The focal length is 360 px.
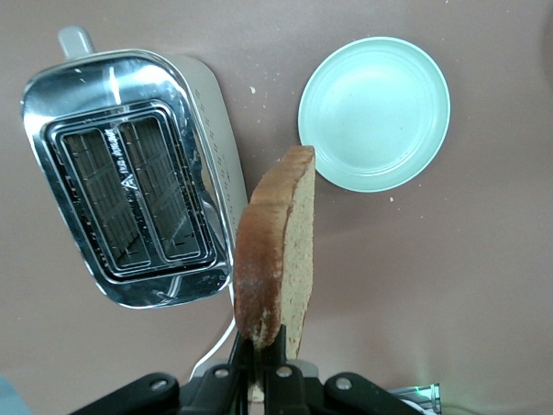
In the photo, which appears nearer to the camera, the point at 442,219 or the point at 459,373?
the point at 442,219

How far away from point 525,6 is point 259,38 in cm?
33.5

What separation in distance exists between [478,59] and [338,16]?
192 mm

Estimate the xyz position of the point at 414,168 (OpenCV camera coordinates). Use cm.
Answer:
(19.2, -5.4, 49.0)

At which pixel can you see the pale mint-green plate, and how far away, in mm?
[373,114], 475 mm

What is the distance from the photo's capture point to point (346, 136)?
1.591ft

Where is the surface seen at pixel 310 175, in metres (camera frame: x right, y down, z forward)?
(0.018, -0.017, 0.187)

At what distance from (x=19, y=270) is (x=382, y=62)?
62.4 centimetres

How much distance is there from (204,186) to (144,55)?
11.8 centimetres

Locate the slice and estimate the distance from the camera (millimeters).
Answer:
(273, 261), 131 millimeters

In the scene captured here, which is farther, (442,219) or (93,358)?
(93,358)

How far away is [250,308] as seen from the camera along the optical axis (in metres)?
0.133

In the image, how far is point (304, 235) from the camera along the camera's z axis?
0.176 m

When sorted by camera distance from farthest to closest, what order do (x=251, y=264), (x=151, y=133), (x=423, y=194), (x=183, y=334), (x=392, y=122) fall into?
(x=183, y=334), (x=423, y=194), (x=392, y=122), (x=151, y=133), (x=251, y=264)

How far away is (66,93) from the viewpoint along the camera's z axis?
0.296m

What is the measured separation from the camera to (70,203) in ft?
1.080

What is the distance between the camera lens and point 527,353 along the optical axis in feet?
2.091

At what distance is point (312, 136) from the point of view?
47.8 cm

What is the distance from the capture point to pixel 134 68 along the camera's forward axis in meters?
0.289
